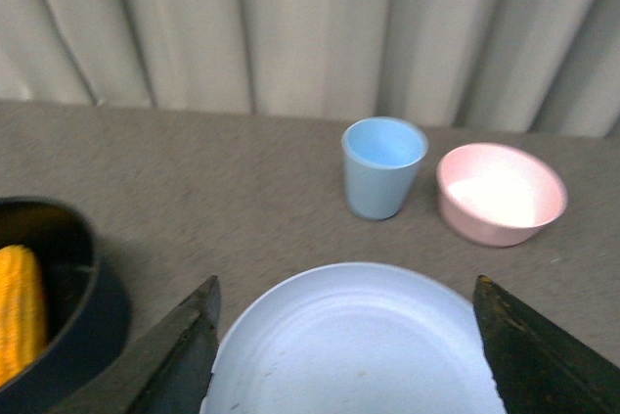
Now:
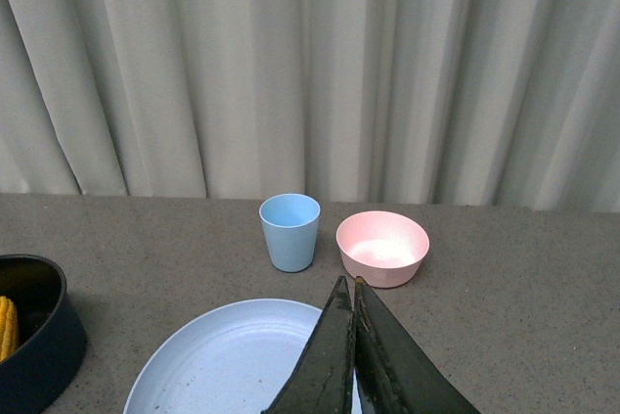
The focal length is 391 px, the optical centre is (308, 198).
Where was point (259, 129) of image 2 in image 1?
[330, 26]
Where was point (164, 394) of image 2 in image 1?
[242, 389]
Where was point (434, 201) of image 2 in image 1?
[534, 126]
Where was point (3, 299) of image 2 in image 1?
[19, 250]
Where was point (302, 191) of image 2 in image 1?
[372, 110]
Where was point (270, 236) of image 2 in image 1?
[356, 176]
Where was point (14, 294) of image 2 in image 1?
[32, 240]
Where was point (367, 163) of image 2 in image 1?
[462, 78]
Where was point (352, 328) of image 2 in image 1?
on the gripper
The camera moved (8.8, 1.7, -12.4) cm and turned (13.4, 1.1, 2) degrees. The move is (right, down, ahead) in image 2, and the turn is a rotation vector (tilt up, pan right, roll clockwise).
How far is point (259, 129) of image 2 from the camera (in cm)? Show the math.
Same point in image 1: (330, 26)
Lens distortion: small
With the camera's turn undone = (330, 26) rotated by (-13.4, -1.1, -2) degrees = (317, 126)
Parallax in x = 317 − 259 = 58 px
Pixels from centre = 317 − 308 = 9 px
Depth = (focal length × move right − pixels from centre × move ahead) / parallax = (391 × 8.8 − 9 × (-12.4)) / 58 = (3440.8 − (-111.6)) / 58 = 3552.4 / 58 = 61.2 cm
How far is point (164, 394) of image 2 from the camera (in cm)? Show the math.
Same point in image 1: (242, 389)
Lens distortion: small
With the camera's turn undone = (242, 389) rotated by (-13.4, -1.1, -2) degrees = (232, 524)
Parallax in y = 524 − 394 = 130 px
Pixels from centre = 524 − 198 = 326 px
Depth = (focal length × move down − pixels from centre × move ahead) / parallax = (391 × 1.7 − 326 × (-12.4)) / 130 = (664.7 − (-4042.4)) / 130 = 4707.1 / 130 = 36.2 cm
